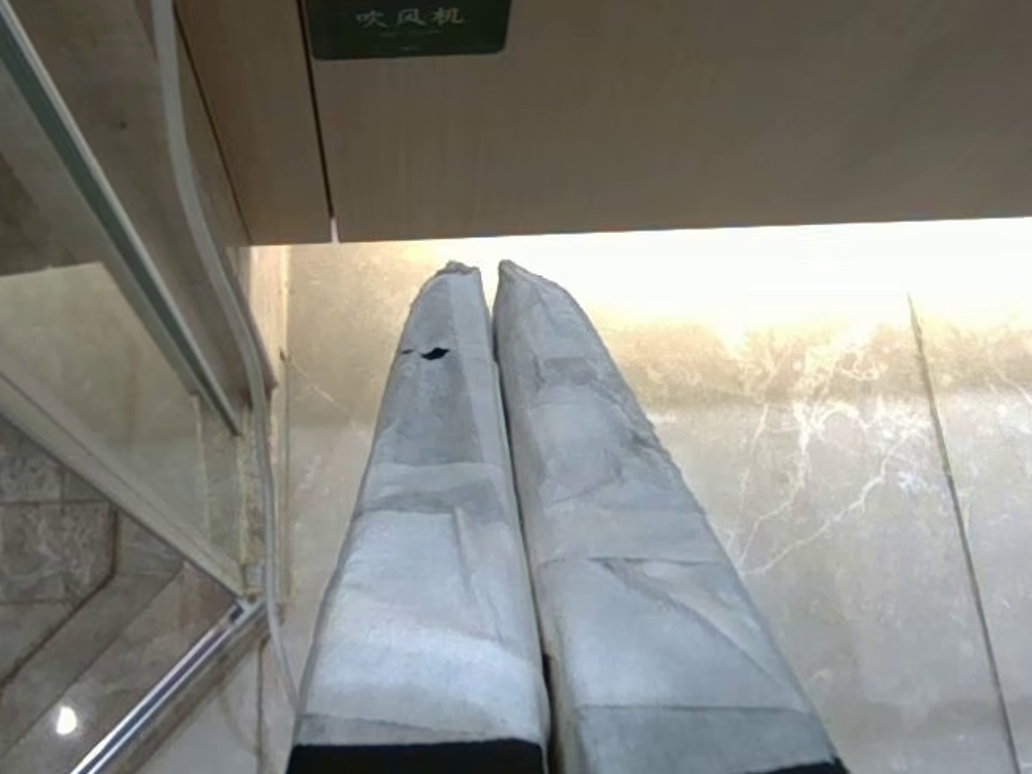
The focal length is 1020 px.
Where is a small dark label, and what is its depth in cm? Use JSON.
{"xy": [428, 22], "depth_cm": 50.2}
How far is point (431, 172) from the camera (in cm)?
64.6
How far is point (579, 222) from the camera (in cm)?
71.4
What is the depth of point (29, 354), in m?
0.359
